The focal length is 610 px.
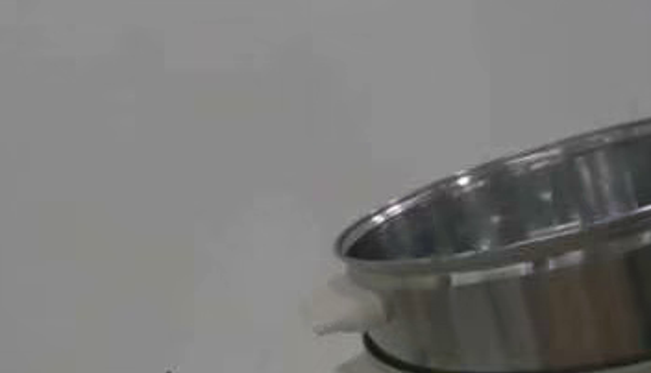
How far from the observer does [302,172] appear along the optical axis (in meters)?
0.711

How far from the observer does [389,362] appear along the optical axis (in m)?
0.371

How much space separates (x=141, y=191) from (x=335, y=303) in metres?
0.366

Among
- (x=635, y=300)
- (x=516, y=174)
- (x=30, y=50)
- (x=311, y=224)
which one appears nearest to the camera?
(x=635, y=300)

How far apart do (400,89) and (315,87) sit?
0.328 feet

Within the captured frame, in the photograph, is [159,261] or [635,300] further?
[159,261]

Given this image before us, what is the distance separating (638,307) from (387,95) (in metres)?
0.468

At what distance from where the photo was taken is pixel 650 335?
0.971 ft

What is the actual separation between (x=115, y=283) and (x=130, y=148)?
0.155 m

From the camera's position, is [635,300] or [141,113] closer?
[635,300]

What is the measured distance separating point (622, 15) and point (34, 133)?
694 millimetres

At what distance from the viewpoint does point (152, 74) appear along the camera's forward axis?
664mm

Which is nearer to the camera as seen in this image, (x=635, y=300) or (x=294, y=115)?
(x=635, y=300)

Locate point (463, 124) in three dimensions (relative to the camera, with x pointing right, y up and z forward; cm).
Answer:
(15.9, 7.1, 75.1)

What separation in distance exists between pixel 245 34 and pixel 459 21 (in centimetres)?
24.8

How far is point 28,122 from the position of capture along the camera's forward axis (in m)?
0.636

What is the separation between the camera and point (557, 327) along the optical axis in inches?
11.94

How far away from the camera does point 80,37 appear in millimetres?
643

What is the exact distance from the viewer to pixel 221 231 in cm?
69.5

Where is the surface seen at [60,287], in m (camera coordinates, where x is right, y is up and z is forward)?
(-0.302, -0.114, 0.656)

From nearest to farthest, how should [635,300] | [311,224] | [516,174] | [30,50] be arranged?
[635,300], [516,174], [30,50], [311,224]

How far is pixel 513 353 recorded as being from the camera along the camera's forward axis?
1.028ft

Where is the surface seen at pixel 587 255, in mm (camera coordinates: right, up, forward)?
(120, -33, 295)
